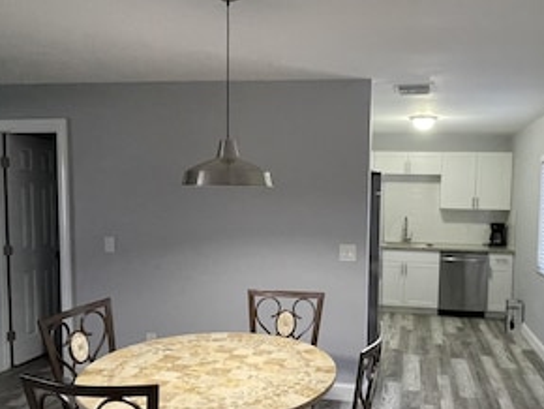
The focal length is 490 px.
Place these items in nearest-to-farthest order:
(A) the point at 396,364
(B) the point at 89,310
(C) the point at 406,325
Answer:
(B) the point at 89,310, (A) the point at 396,364, (C) the point at 406,325

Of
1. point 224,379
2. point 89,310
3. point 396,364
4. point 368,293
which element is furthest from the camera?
point 396,364

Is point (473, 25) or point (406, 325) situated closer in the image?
point (473, 25)

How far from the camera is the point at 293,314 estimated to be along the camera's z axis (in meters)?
3.03

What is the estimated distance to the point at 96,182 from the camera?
4205 mm

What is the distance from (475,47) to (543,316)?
3033 millimetres

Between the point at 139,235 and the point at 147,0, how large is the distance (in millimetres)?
2207

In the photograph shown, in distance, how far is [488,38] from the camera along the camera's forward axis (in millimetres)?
2438

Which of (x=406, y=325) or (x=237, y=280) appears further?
(x=406, y=325)

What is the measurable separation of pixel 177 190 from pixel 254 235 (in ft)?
2.32

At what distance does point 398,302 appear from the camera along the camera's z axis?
6318 millimetres

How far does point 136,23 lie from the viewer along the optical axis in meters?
2.61

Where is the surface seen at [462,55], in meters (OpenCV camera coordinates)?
(1.13, -0.87, 2.77)

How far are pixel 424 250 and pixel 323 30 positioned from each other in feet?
14.1

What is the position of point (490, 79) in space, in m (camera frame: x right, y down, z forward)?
(1.57, -0.88, 3.32)

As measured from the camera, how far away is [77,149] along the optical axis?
4233 mm

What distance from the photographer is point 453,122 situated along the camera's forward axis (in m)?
5.50

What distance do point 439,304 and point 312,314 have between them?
3.09 metres

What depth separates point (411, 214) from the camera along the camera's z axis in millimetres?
6640

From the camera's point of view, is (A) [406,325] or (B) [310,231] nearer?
(B) [310,231]

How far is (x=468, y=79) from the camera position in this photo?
335 cm

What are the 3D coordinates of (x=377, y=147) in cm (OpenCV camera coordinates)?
(152, -78, 670)

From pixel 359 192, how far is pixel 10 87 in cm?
297
